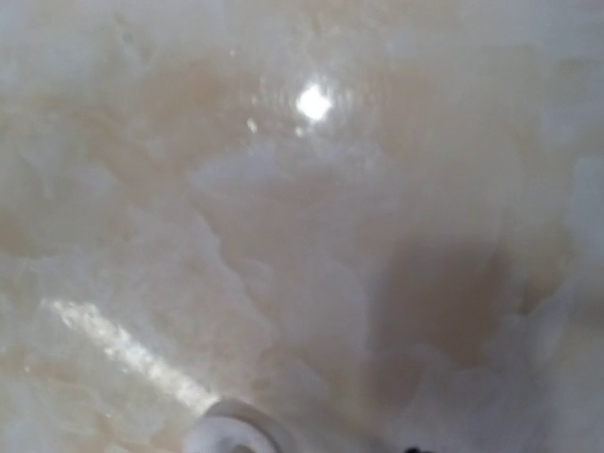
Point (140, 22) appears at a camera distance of 12.2 cm.
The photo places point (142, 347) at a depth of 12.4 cm.
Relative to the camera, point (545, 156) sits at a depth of 10.6 cm.
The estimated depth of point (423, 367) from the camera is 11.2 cm.
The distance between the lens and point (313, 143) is 11.5 cm.
